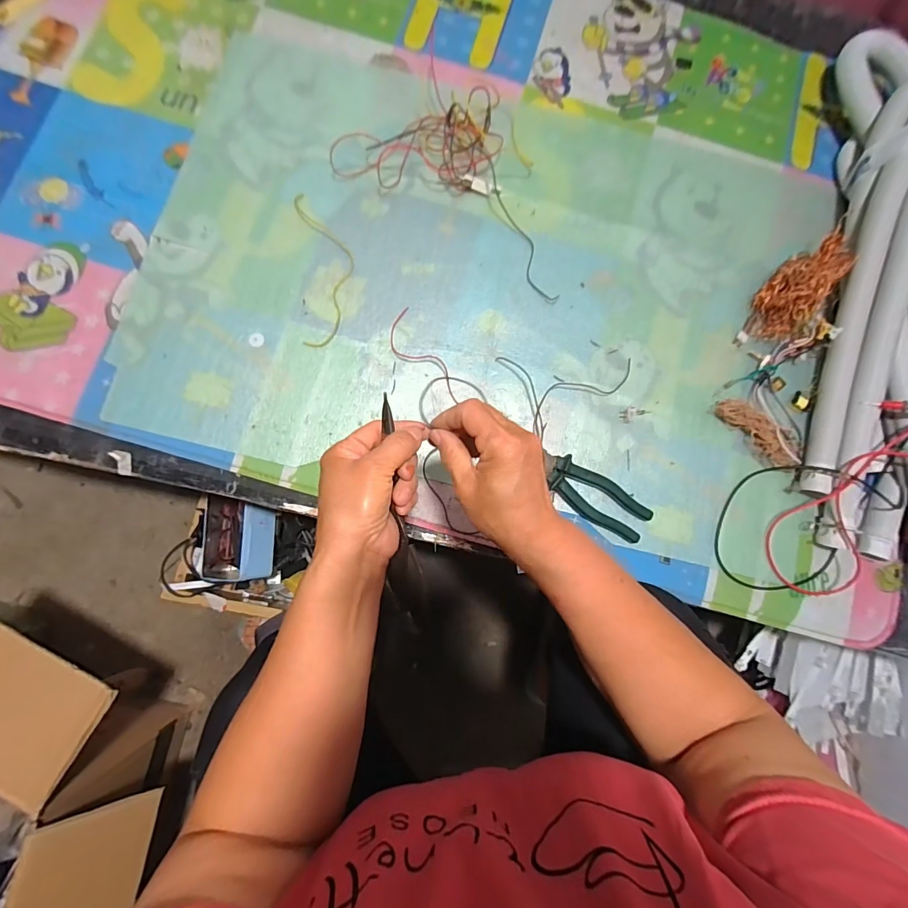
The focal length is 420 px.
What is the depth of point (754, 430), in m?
0.529
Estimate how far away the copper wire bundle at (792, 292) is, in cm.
55.5
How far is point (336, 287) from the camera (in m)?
0.561
